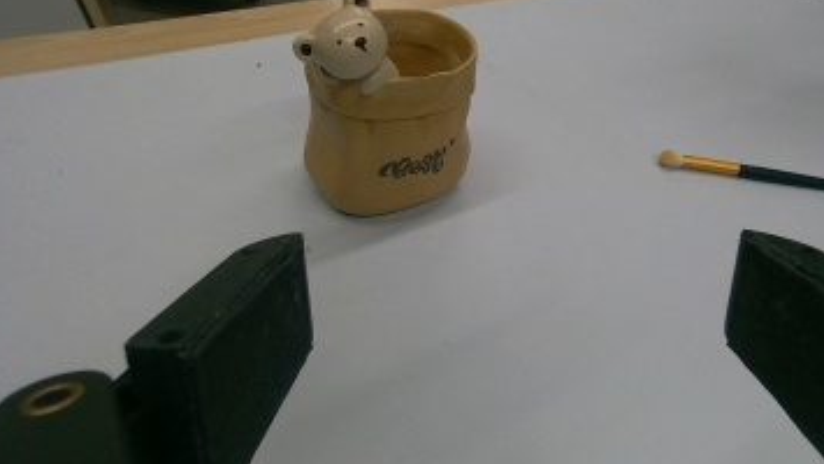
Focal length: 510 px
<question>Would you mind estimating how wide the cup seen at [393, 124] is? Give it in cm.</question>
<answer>7.3 centimetres</answer>
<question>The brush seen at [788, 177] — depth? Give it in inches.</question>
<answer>12.2 inches</answer>
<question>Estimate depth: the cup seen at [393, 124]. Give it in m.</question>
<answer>0.220 metres</answer>
